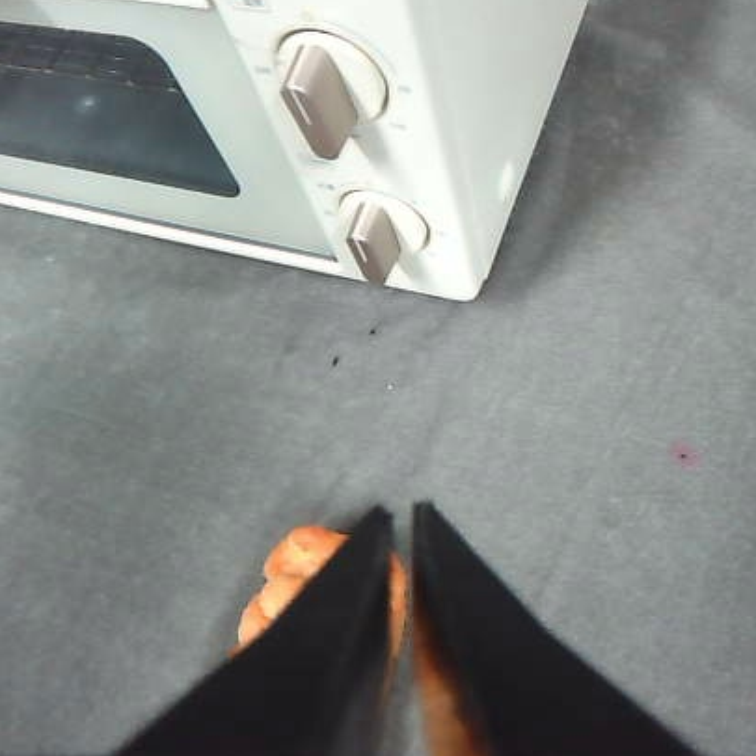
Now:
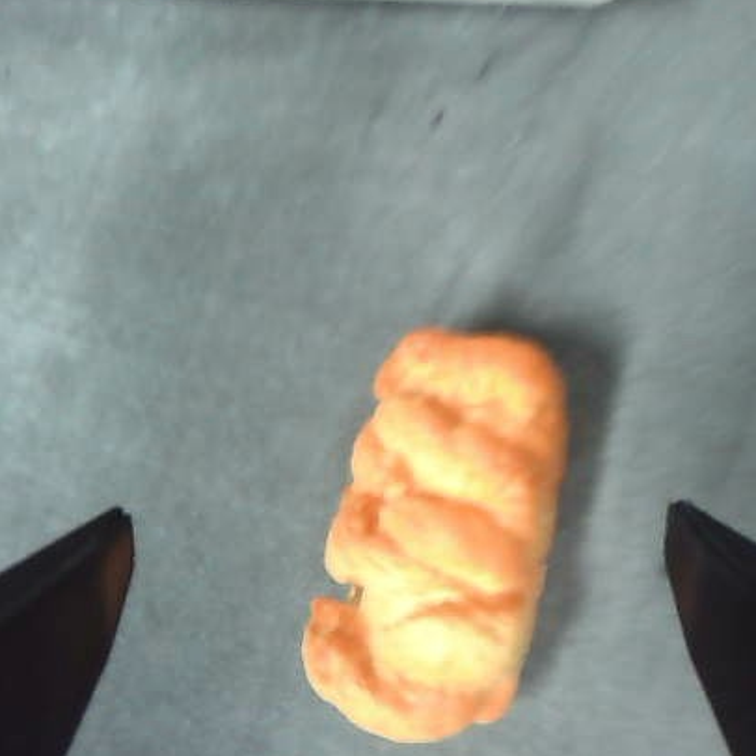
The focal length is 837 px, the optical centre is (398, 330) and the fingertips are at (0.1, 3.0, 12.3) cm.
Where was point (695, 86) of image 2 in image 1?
[518, 366]
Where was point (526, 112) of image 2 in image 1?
[400, 366]
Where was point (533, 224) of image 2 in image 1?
[397, 451]
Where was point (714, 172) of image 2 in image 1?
[525, 429]
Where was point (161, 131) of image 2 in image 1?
[108, 340]
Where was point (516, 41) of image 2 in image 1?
[398, 313]
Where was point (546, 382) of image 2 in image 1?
[395, 574]
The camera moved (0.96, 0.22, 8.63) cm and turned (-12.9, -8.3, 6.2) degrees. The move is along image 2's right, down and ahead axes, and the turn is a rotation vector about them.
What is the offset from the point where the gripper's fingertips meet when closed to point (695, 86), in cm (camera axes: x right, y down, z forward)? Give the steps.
In image 1: (518, 366)
Lens distortion: small
With the camera's turn undone = (518, 366) rotated by (12.9, 8.3, -6.2) degrees = (642, 153)
Parallax in y = 153 - 86 = 67 px
Pixels from centre = 153 - 330 = -177 px
Depth = (focal length * move down - pixels from centre * move ahead) / parallax = (837 * 0.22 - (-177) * 8.63) / 67 = (184.14 - (-1527.51)) / 67 = 1711.65 / 67 = 25.5 cm
Right of the camera = (x - centre x) * depth / focal length = (695 - 398) * 25.5 / 837 = 9.0 cm
Down from the camera = (y - centre y) * depth / focal length = (86 - 330) * 25.5 / 837 = -7.4 cm
Offset = (right, down, depth) - fingertips = (9.0, -7.4, 25.5) - (0.1, 3.0, 12.3) = (8.9, -10.4, 13.2) cm
If I closed now, would that point be between the fingertips? no
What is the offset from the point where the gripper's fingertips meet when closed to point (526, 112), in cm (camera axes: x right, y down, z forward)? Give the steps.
In image 1: (400, 366)
Lens distortion: small
With the camera's turn undone = (400, 366) rotated by (12.9, 8.3, -6.2) degrees = (517, 168)
Parallax in y = 168 - 112 = 56 px
Pixels from centre = 168 - 330 = -162 px
Depth = (focal length * move down - pixels from centre * move ahead) / parallax = (837 * 0.22 - (-162) * 8.63) / 56 = (184.14 - (-1398.06)) / 56 = 1582.2 / 56 = 28.3 cm
Right of the camera = (x - centre x) * depth / focal length = (526 - 398) * 28.3 / 837 = 4.3 cm
Down from the camera = (y - centre y) * depth / focal length = (112 - 330) * 28.3 / 837 = -7.4 cm
Offset = (right, down, depth) - fingertips = (4.3, -7.4, 28.3) - (0.1, 3.0, 12.3) = (4.2, -10.4, 16.0) cm
If I closed now, would that point be between the fingertips? no
